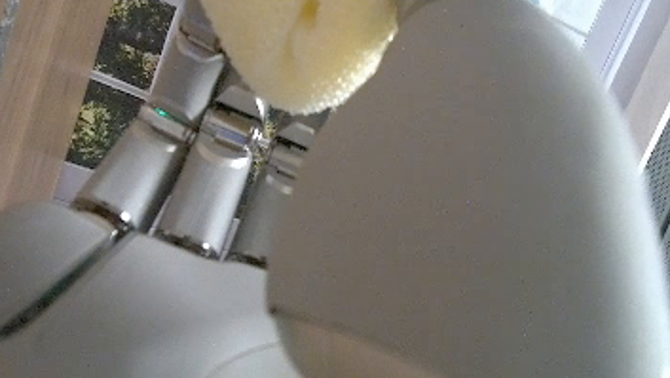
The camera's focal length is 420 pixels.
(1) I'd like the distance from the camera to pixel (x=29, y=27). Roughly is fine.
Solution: Estimated at 326mm.
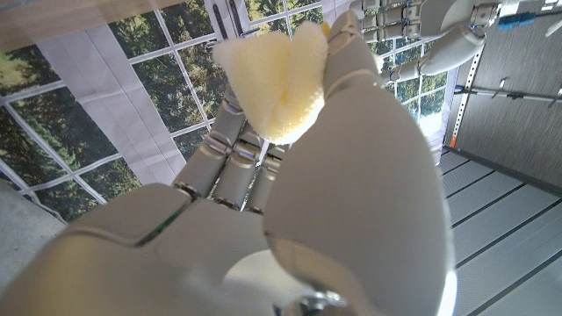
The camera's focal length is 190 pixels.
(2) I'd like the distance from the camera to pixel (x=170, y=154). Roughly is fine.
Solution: Estimated at 649mm.
